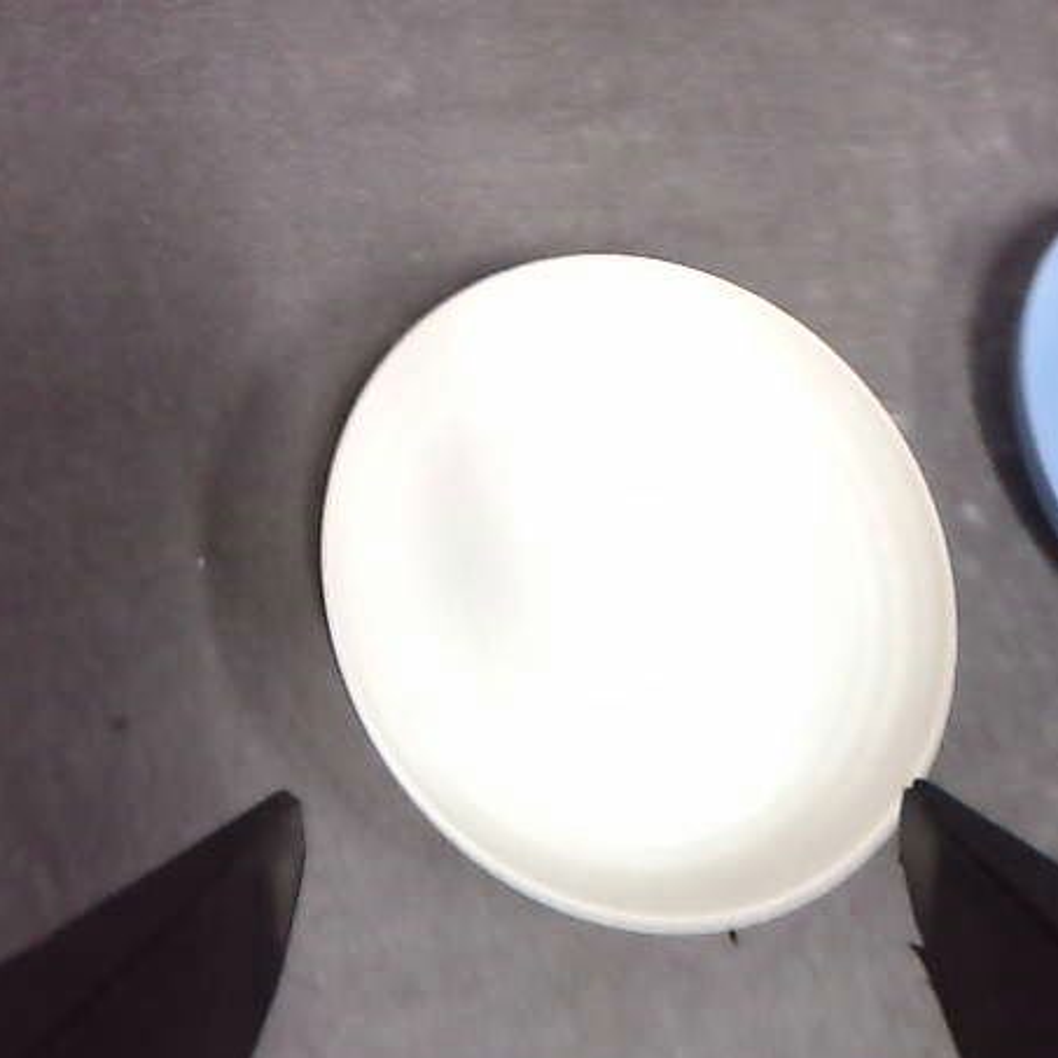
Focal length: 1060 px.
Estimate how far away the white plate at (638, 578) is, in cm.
30.8
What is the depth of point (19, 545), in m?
0.28
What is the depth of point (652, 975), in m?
0.31
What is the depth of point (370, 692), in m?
0.28
